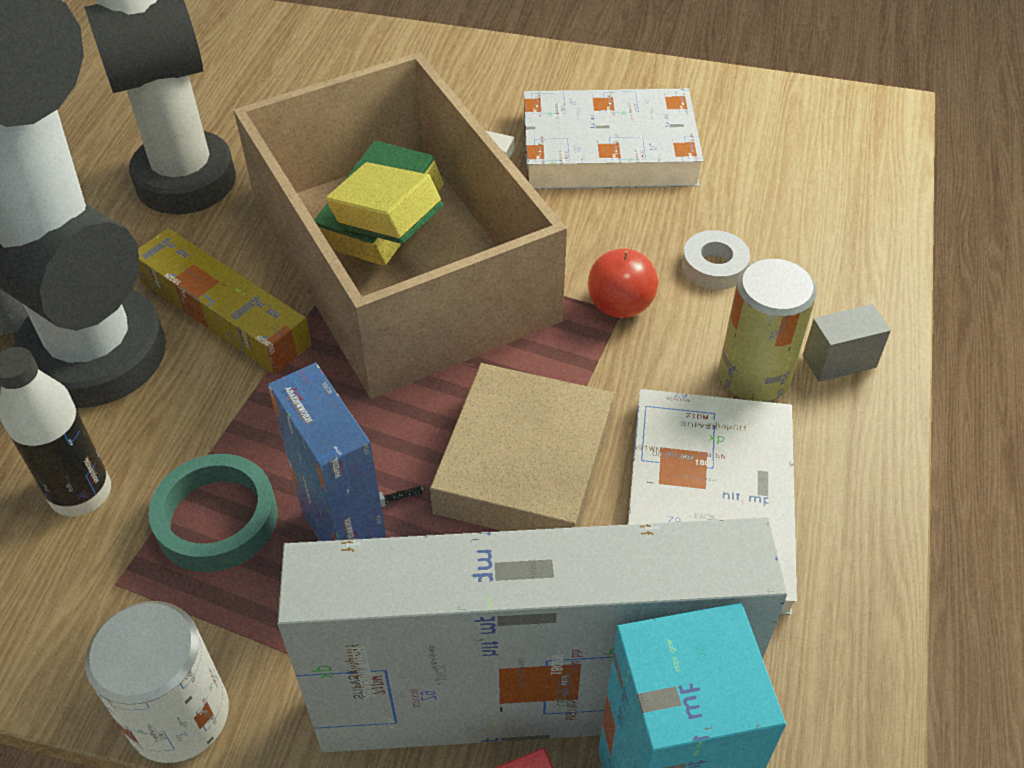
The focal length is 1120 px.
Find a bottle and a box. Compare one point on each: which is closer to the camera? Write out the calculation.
Bottle: pixel (50, 436), depth ≈ 86.0 cm
Box: pixel (223, 301), depth ≈ 104.0 cm
Depths: 86.0 < 104.0
Closer to the camera: bottle
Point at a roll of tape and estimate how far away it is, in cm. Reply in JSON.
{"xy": [715, 247], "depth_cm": 112.5}
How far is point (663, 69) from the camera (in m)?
1.334
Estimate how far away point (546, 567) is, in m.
0.680
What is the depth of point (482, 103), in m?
1.293
